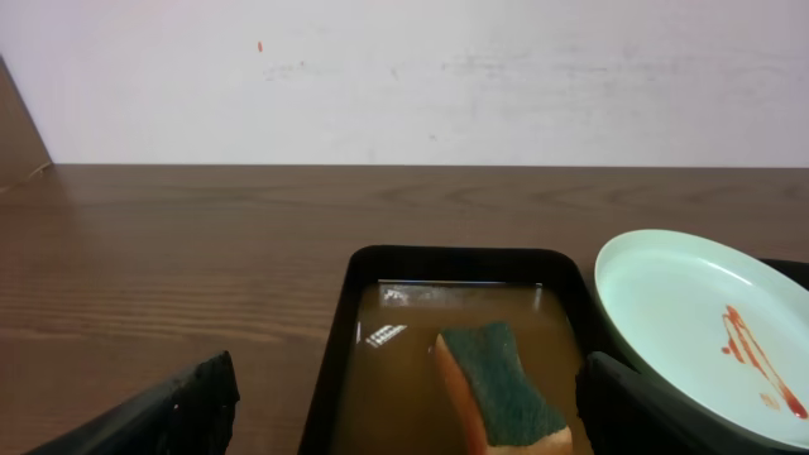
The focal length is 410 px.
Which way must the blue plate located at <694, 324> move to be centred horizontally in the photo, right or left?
left
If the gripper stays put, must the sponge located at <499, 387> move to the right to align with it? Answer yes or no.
no
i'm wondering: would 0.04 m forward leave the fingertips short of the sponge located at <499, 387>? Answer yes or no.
yes
